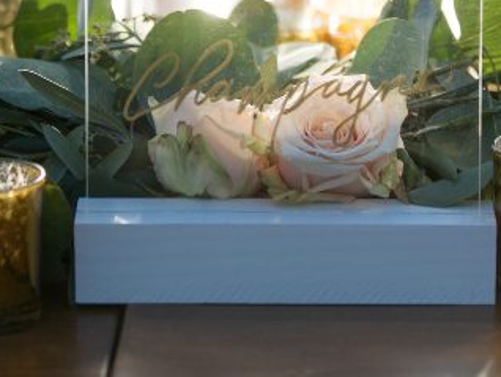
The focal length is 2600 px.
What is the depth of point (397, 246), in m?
1.052
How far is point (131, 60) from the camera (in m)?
1.087
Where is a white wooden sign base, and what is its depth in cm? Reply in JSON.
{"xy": [282, 251], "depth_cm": 105.2}
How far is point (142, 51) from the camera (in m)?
1.072
